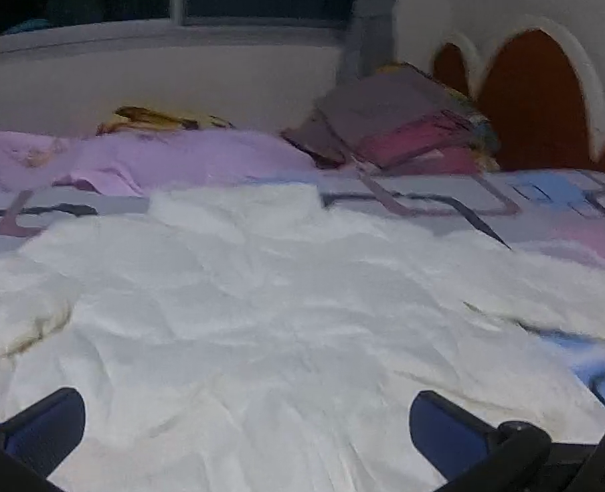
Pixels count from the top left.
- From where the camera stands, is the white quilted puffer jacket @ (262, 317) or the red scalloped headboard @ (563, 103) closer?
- The white quilted puffer jacket.
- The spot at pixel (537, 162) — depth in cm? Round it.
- ~156 cm.
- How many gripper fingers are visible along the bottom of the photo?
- Two
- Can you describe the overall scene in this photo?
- A large, crumpled white garment or cloth is spread across a bed with a patterned sheet. Behind it are a lilac cloth and a pile of folded fabrics, with a window and a curved brown headboard in the background. Two dark gripper fingers show at the bottom edge.
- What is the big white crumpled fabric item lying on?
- A bed with a patterned sheet
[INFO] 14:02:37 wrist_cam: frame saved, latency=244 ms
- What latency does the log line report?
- 244 ms
